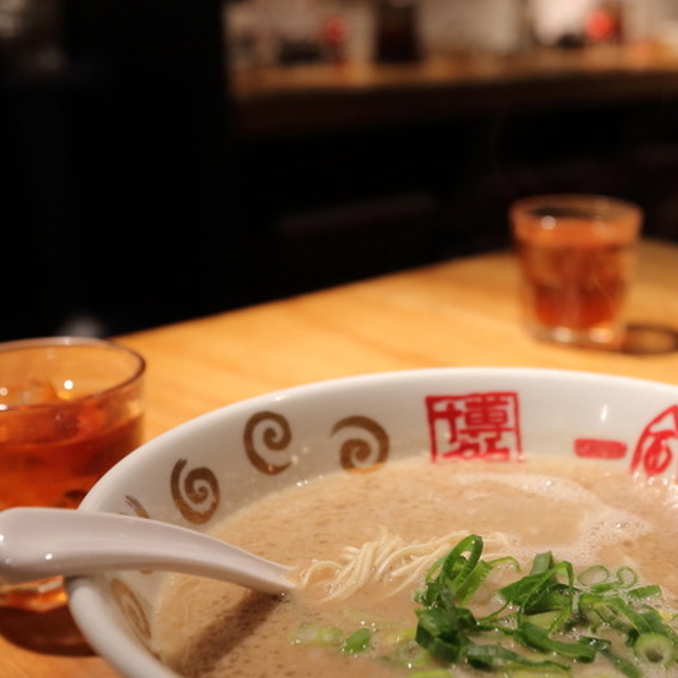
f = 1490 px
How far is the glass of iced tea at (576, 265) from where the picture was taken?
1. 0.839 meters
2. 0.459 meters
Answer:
1. 0.839 meters
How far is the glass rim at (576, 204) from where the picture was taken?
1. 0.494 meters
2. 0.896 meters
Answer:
2. 0.896 meters
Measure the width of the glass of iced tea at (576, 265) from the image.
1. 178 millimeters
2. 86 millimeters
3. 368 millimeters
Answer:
2. 86 millimeters
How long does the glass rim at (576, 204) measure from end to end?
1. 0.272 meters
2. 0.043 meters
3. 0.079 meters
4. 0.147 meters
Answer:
3. 0.079 meters
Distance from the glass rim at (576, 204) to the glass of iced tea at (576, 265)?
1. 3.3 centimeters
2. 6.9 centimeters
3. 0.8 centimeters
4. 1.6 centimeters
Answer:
2. 6.9 centimeters
